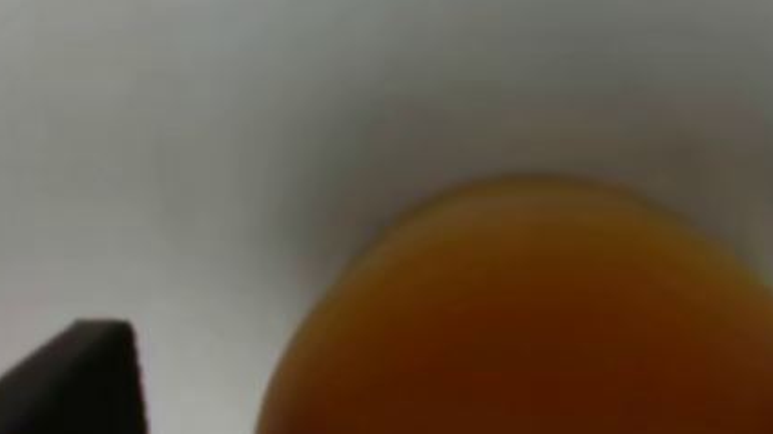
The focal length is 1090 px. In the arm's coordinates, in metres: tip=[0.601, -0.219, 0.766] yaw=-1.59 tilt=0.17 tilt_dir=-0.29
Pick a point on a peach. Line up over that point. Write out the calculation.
Peach: at (555, 360)
Going straight down, the gripper lands at: (541, 369)
Error right in the picture ≈ 0.001 m
Error up in the picture ≈ 0.007 m
Picture right, in the arm's axes = (cos(yaw), sin(yaw)) = (cos(-1.59), sin(-1.59)) = (-0.019, -1.000)
Picture up, in the arm's axes = (-sin(yaw), cos(yaw)) = (1.000, -0.019)
Move = error right × picture right + error up × picture up = 0.001 × (-0.019, -1.000) + 0.007 × (1.000, -0.019) = (0.007, -0.001) m
Target = tip + move = (0.601, -0.219) + (0.007, -0.001) = (0.608, -0.220) m
Length of the move = √(0.007² + (-0.001)²) = 0.007 m
Lined up to begin with (within 0.02 m)? 0.007 < 0.02, so yes
